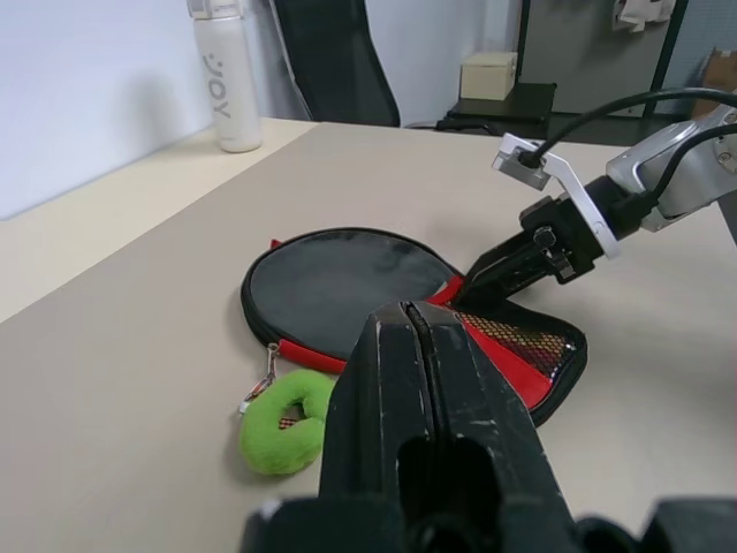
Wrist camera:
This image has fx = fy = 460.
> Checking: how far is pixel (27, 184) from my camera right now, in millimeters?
573mm
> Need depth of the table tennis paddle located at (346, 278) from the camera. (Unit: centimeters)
39.4cm
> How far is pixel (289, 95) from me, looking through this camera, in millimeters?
1003mm
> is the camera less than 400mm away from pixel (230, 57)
No
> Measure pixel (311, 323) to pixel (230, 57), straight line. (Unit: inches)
19.7in
